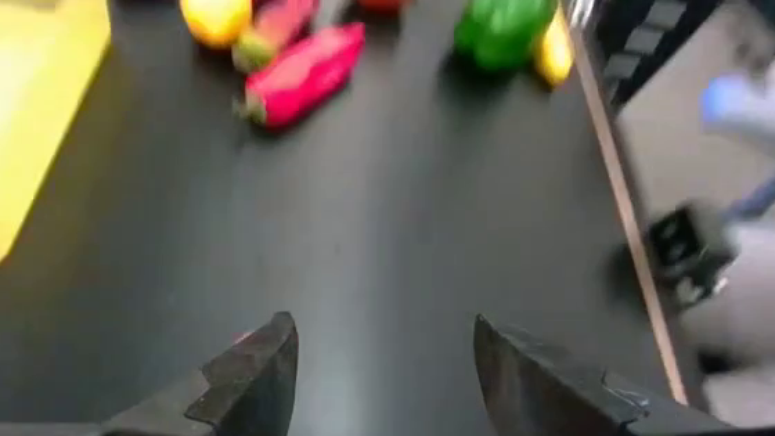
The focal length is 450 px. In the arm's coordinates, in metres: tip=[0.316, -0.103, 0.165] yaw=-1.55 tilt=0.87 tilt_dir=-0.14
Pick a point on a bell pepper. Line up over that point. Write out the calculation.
Bell pepper: at (501, 28)
Where the gripper would land: (308, 429)
Offset right in the image ≈ 0.149 m
Offset up in the image ≈ 0.326 m
Image right, in the arm's axes = (cos(yaw), sin(yaw)) = (cos(-1.55), sin(-1.55)) = (0.021, -1.000)
Image up, in the arm's axes = (-sin(yaw), cos(yaw)) = (1.000, 0.021)
Move = offset right × image right + offset up × image up = 0.149 × (0.021, -1.000) + 0.326 × (1.000, 0.021) = (0.329, -0.142) m
Goal = tip + move = (0.316, -0.103) + (0.329, -0.142) = (0.645, -0.245) m
Distance to move = √(0.329² + (-0.142)²) = 0.358 m
Lined up already (within 0.02 m)? 0.358 ≥ 0.02, so no
